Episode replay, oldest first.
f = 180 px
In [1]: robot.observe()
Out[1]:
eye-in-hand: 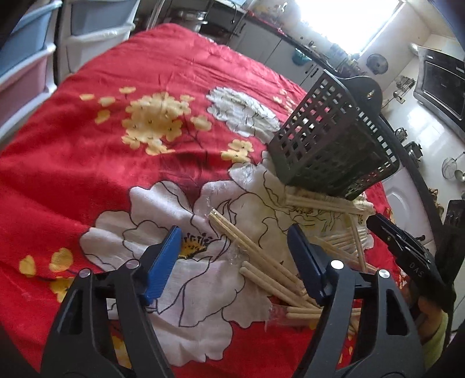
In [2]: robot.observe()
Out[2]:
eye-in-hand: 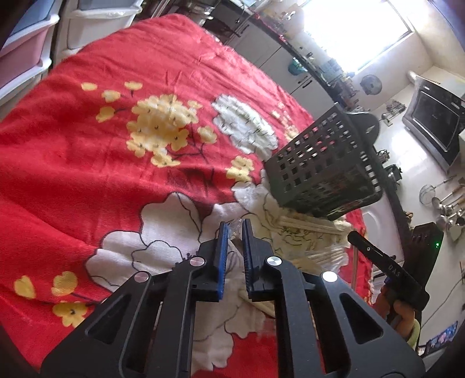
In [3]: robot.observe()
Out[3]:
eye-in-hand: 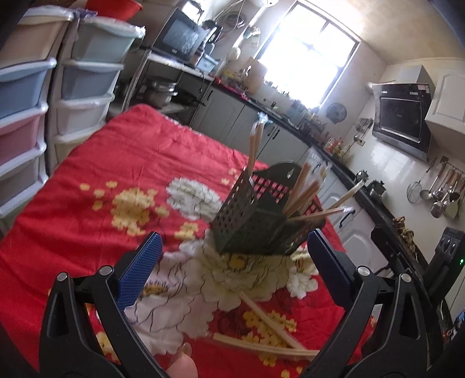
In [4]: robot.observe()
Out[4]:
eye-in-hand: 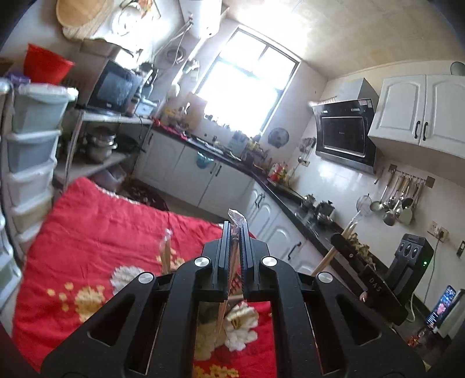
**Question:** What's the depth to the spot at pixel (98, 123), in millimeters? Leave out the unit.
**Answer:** 1136

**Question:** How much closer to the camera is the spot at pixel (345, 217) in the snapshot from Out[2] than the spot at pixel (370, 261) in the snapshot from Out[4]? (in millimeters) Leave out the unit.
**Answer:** 434

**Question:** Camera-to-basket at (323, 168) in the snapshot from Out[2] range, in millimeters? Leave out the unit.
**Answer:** 161

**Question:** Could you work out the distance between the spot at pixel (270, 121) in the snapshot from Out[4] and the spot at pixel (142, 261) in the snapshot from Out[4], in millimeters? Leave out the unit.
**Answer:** 2400

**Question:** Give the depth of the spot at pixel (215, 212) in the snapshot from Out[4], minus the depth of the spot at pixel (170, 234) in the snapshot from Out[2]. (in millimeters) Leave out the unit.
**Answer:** 1959

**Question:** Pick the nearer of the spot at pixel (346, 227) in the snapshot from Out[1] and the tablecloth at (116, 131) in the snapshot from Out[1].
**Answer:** tablecloth at (116, 131) in the snapshot from Out[1]

